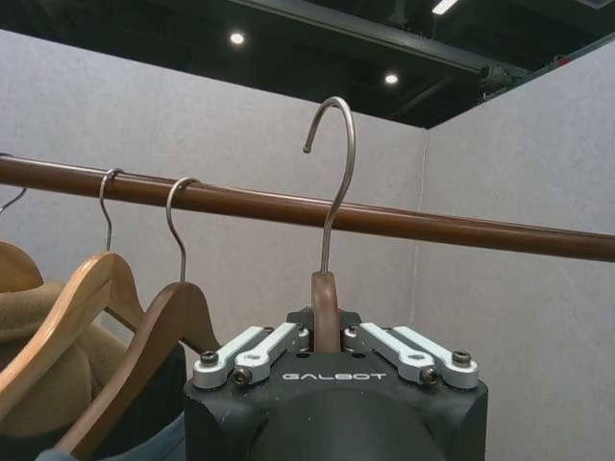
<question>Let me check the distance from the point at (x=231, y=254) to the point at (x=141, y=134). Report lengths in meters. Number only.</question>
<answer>0.336</answer>
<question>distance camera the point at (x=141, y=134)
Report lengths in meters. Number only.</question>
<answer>0.844</answer>
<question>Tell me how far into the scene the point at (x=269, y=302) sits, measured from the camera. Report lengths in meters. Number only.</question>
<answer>0.907</answer>
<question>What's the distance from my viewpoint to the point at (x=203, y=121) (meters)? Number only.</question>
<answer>0.877</answer>
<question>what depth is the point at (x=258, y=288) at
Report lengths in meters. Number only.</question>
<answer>0.902</answer>
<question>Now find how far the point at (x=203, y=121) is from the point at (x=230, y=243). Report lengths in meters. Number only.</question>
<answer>0.292</answer>
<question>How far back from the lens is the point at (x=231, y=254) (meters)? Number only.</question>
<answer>0.889</answer>
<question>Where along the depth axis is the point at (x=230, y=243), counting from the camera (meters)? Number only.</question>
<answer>0.888</answer>
